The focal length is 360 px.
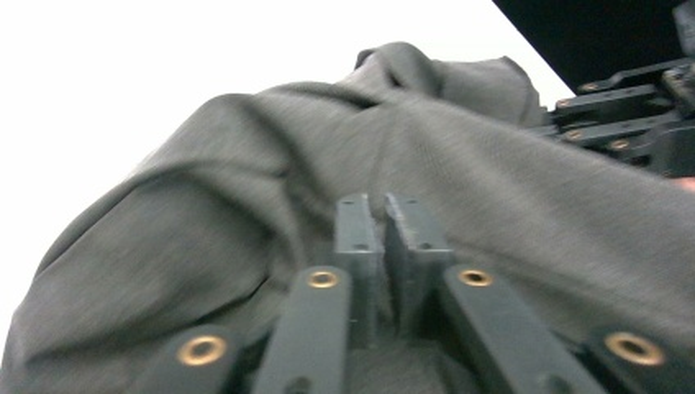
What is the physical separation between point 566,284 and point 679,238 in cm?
3.2

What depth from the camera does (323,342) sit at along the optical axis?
0.055 meters

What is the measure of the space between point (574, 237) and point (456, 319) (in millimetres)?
64

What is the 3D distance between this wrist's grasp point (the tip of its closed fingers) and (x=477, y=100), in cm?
14.8

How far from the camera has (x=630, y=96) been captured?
0.680ft

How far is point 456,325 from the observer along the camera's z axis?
64 mm

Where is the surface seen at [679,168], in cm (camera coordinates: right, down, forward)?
(16.0, -1.4, 17.1)

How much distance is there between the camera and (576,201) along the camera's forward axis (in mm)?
108

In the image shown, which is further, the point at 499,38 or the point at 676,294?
the point at 499,38

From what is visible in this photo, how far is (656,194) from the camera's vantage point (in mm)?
104

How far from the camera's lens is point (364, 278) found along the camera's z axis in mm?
79

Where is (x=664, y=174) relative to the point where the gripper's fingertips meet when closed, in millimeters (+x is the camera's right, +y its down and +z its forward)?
(146, -18, 60)

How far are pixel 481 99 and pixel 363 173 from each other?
0.448 ft

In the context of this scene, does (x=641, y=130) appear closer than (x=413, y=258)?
No

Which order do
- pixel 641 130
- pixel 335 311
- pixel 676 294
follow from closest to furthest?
pixel 335 311
pixel 676 294
pixel 641 130

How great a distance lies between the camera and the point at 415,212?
3.68 inches

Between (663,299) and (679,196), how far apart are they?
0.031 m

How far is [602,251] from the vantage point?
4.05 inches

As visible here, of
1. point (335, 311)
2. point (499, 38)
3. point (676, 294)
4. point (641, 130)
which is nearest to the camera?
point (335, 311)

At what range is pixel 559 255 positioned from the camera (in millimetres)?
104

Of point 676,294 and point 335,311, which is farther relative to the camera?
point 676,294

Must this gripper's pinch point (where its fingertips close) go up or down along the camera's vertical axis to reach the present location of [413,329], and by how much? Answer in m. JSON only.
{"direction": "down", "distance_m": 0.023}

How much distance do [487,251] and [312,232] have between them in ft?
0.189

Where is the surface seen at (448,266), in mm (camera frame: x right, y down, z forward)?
(22, 15, 79)

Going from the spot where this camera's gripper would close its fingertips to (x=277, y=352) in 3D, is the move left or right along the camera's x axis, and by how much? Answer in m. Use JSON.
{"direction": "left", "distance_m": 0.020}

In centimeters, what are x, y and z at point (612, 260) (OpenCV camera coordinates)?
(7.6, 1.8, 10.2)

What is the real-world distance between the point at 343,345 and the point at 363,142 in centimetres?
8.5
